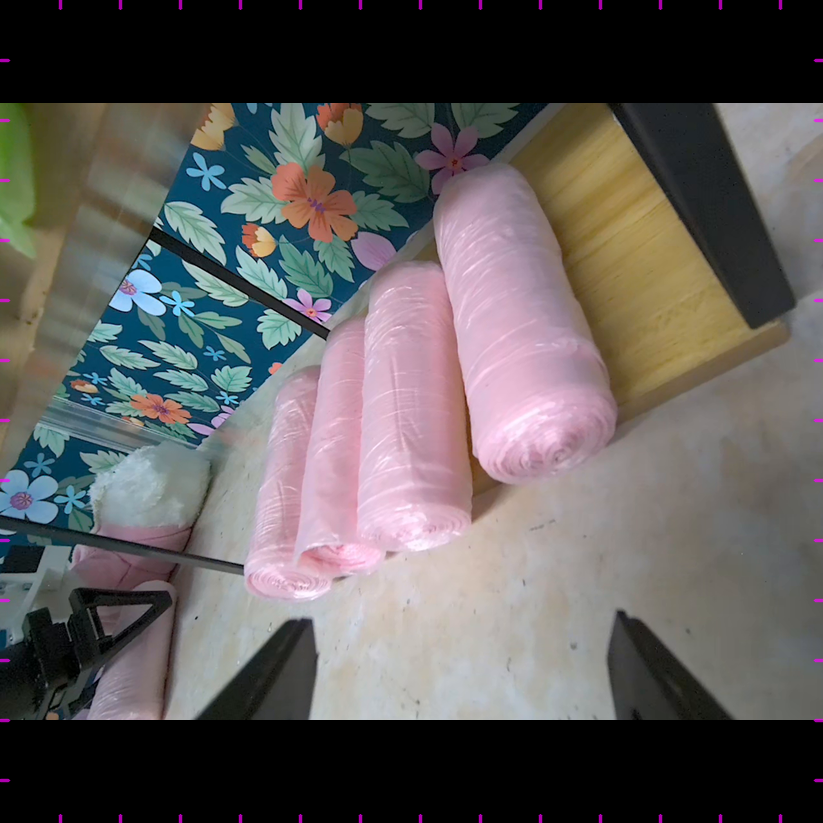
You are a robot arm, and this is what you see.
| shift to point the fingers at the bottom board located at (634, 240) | 3.0 in to the right, 2.4 in up. |
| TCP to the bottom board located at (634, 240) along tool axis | 5.1 in. |
